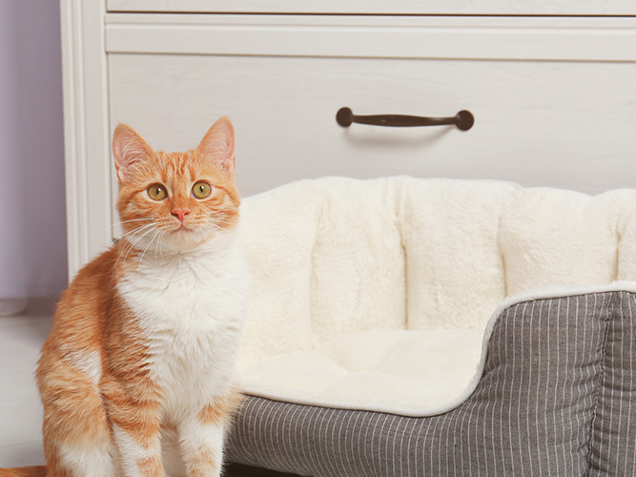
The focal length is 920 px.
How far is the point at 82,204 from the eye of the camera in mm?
1577

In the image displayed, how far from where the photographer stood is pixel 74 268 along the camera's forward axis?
1.60 m

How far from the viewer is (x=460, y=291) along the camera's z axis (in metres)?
1.45

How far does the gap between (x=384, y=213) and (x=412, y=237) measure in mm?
59

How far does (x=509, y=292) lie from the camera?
56.5 inches

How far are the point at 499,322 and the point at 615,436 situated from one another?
166 millimetres

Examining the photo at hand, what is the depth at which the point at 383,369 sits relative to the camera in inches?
51.4

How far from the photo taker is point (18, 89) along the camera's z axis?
2.05 metres

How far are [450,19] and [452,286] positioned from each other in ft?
1.34

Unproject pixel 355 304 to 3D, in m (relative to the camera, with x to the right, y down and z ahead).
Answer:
(0.06, 0.10, 1.46)

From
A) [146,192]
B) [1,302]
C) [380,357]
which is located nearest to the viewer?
[146,192]

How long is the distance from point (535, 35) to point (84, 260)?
0.83 metres

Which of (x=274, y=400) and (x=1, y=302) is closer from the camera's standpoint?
(x=274, y=400)

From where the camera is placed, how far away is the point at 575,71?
1398mm

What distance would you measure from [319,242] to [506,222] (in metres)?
0.28

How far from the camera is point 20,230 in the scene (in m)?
2.08

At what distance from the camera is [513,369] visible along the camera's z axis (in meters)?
0.96

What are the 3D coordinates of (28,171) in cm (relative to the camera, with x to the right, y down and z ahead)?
(-67, -16, 208)

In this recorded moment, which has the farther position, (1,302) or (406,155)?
(1,302)

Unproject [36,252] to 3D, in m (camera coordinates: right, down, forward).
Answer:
(-0.65, 0.03, 2.09)

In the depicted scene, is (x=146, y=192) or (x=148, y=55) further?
(x=148, y=55)

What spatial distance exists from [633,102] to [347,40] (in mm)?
435

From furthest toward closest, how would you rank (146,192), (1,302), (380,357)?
(1,302) > (380,357) > (146,192)
